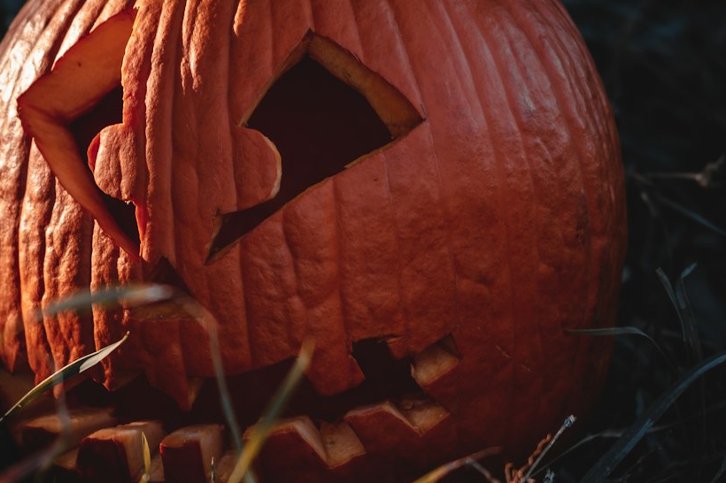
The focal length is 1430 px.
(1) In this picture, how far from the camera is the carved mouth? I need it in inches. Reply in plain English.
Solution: 24.5 in.
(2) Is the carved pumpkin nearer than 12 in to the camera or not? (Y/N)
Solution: N.
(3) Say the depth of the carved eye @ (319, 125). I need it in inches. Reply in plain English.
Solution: Maybe 25.6 in.
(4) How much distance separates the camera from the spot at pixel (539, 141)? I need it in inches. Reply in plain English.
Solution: Close to 25.2 in.
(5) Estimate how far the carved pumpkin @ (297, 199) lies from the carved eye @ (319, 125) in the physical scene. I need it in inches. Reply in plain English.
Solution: ~2.2 in
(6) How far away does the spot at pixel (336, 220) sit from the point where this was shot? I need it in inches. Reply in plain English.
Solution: Roughly 23.9 in.
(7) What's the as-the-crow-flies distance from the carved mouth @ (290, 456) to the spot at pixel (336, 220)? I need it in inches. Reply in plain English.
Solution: It's about 4.2 in.
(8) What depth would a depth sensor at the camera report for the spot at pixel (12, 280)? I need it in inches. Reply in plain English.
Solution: Roughly 25.9 in from the viewpoint.
